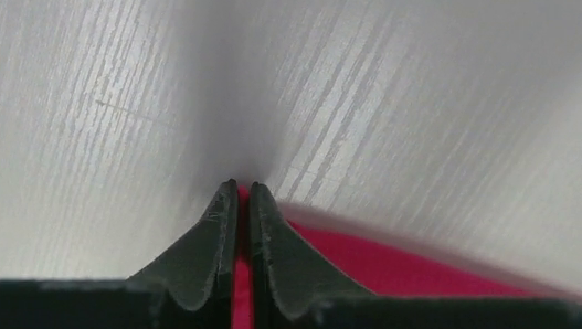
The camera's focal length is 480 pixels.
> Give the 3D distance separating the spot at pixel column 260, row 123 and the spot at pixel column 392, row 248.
6.5 cm
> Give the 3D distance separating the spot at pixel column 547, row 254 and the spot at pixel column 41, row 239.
17.4 cm
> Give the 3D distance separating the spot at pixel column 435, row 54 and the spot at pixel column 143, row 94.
8.4 cm
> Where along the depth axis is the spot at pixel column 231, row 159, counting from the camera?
14.5 cm
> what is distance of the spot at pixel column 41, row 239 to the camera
15.1 cm
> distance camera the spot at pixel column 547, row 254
17.8 cm
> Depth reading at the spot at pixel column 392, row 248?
16.7 cm
